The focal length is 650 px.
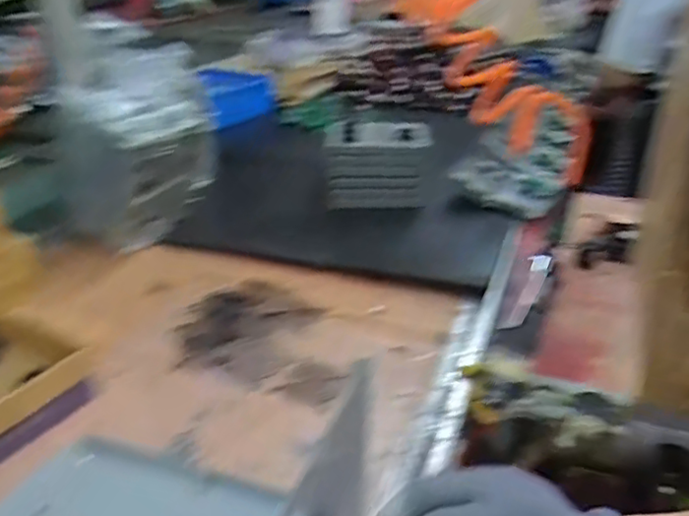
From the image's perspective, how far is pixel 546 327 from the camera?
66.4 centimetres

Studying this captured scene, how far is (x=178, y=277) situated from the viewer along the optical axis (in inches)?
33.90

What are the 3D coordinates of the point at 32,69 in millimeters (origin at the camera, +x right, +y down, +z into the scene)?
(-606, -367, 1271)

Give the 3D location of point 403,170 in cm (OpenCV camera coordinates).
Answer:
(8.9, -13.3, 99.7)

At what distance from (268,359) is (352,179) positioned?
1.335 feet

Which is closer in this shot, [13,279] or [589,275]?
[13,279]

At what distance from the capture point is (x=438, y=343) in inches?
28.73

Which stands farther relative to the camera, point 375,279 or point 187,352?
point 375,279

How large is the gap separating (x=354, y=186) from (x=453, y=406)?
478 mm

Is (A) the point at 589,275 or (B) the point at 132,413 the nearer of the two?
(B) the point at 132,413

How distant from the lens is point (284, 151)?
108.0 cm

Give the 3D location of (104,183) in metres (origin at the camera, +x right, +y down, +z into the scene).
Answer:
(-0.307, -0.095, 0.836)

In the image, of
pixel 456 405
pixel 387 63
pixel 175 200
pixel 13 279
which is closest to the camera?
pixel 456 405

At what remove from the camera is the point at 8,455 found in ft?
1.884

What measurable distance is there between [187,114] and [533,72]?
36.53 inches

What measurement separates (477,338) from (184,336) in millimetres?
336

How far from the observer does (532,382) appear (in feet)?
2.170

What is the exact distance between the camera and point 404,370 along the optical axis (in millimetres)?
688

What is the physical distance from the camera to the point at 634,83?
1.244 meters

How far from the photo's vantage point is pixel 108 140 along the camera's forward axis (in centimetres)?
79.8

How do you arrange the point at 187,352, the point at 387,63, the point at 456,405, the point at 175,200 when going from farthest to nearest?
the point at 387,63
the point at 175,200
the point at 187,352
the point at 456,405

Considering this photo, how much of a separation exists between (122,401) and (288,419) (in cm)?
16.5

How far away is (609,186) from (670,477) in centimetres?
105.1
